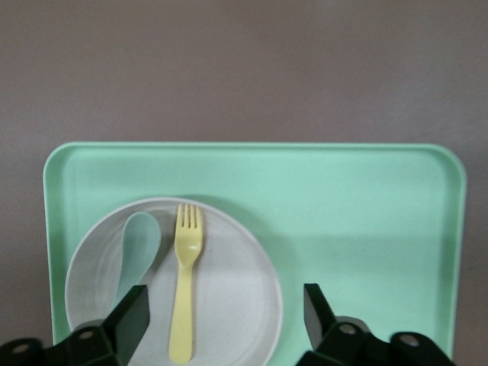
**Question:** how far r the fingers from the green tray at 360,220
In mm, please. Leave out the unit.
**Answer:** 159

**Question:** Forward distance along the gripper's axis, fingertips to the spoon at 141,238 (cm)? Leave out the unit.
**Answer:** 11.5

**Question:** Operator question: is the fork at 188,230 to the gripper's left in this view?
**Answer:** yes

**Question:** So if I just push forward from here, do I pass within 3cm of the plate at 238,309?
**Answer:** no

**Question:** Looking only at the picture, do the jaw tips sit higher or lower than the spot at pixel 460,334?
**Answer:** higher

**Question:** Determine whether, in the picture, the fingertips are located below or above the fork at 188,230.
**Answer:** below

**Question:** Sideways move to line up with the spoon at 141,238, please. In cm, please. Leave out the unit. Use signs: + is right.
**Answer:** -8.6

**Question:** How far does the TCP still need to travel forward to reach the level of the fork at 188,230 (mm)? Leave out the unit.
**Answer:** 107

